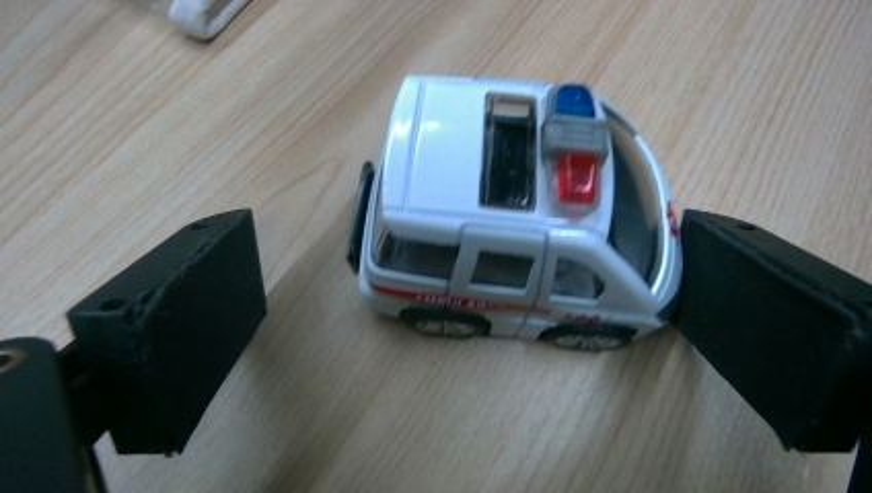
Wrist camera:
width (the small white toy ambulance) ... 6.2cm.
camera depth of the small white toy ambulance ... 7.6cm.
